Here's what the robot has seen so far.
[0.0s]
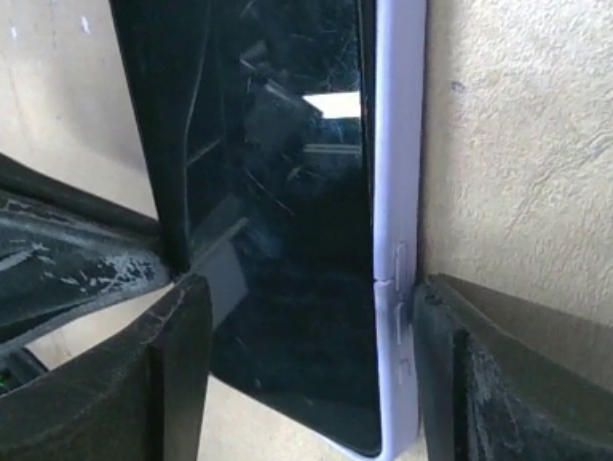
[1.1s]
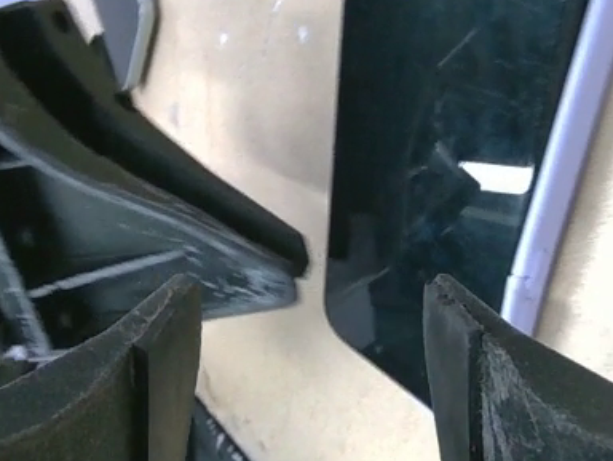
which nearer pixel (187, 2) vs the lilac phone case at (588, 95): The lilac phone case at (588, 95)
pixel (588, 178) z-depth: 16cm
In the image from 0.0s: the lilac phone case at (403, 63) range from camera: 12cm
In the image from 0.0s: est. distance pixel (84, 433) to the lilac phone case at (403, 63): 8cm
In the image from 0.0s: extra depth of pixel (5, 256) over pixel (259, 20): 4cm
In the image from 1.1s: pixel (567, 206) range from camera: 16cm
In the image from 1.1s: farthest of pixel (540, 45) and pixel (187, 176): Pixel (187, 176)
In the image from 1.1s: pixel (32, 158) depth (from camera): 19cm
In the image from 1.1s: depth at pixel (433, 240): 19cm
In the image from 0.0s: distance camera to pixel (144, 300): 28cm
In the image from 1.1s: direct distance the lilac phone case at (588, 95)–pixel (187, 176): 12cm
